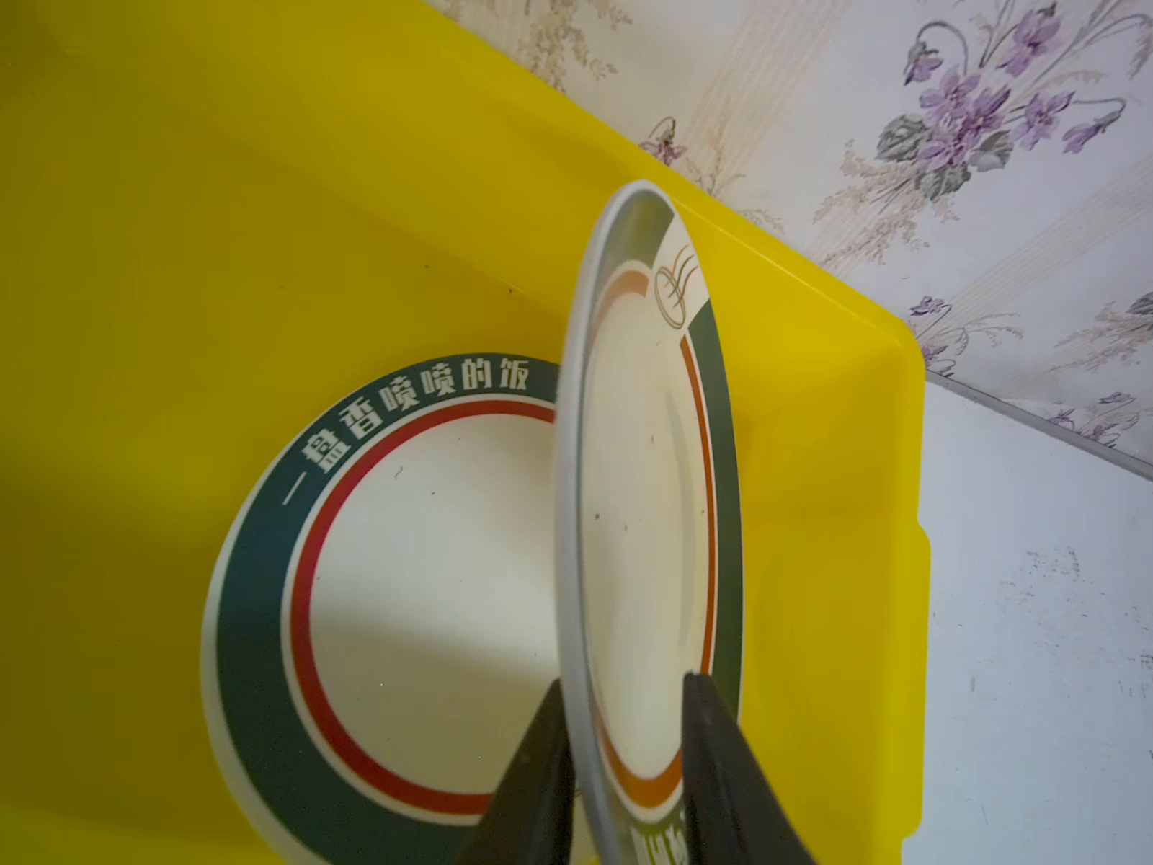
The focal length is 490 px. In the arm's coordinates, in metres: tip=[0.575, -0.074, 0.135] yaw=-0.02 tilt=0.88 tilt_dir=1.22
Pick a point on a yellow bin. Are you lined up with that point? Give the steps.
Yellow bin: at (177, 224)
Spot straight below the gripper: (528, 661)
Error right in the picture ≈ -0.146 m
Error up in the picture ≈ 0.149 m
Picture right, in the arm's axes = (cos(yaw), sin(yaw)) = (cos(-0.02), sin(-0.02)) = (1.000, -0.020)
Picture up, in the arm's axes = (-sin(yaw), cos(yaw)) = (0.020, 1.000)
Move = error right * picture right + error up * picture up = -0.146 * (1.000, -0.020) + 0.149 * (0.020, 1.000) = (-0.143, 0.152) m
New position = tip + move = (0.575, -0.074) + (-0.143, 0.152) = (0.432, 0.078) m
Length of the move = sqrt((-0.143)^2 + 0.152^2) = 0.209 m
Lined up (within 0.02 m)? 0.209 >= 0.02, so no
